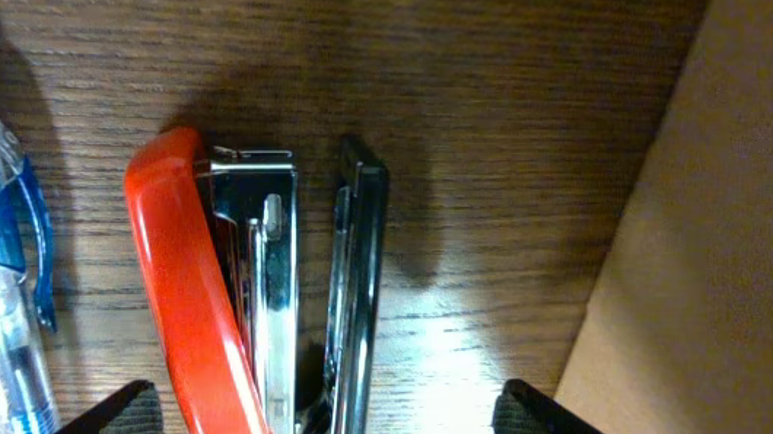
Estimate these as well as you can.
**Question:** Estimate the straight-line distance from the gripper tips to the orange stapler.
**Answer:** 1.9 inches

